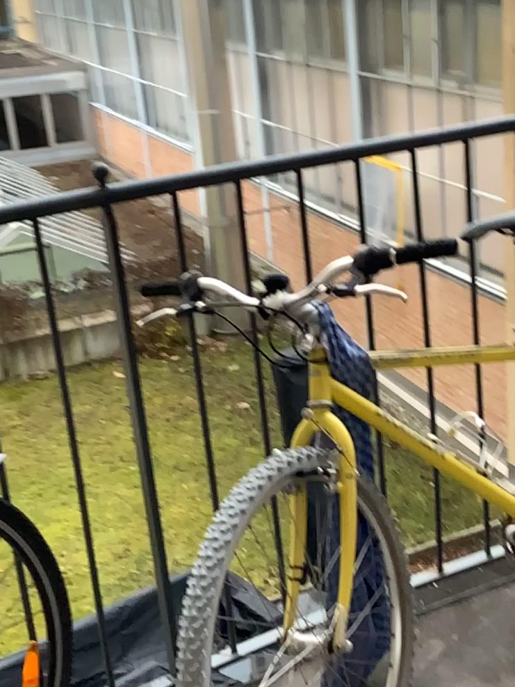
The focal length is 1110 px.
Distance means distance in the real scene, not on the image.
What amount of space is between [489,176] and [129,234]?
77cm

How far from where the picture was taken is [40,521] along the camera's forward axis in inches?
78.0

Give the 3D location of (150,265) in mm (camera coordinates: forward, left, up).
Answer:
(1971, 189, 138)

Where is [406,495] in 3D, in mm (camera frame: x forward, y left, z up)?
(2136, -287, -292)

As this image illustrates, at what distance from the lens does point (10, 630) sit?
1836 mm

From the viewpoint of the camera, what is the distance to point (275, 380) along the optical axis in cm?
202

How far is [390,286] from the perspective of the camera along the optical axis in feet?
6.72

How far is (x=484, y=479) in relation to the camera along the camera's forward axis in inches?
82.3

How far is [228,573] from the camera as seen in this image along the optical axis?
7.65ft

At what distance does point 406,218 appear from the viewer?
225 centimetres

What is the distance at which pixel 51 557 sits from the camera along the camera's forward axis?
1970mm

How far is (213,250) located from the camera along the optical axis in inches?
79.3

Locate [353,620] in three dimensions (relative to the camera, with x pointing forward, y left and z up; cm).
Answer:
(207, -18, -51)
